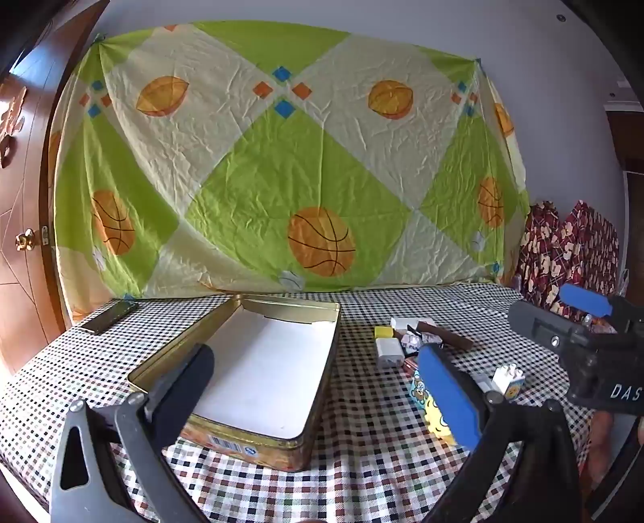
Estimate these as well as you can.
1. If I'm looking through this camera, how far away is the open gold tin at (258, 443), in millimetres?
153
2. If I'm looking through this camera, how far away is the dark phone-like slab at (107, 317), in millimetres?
393
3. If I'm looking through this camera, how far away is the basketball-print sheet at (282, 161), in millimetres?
484
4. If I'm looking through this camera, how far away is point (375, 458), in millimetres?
174
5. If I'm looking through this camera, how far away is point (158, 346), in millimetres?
335
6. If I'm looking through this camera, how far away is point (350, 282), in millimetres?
594
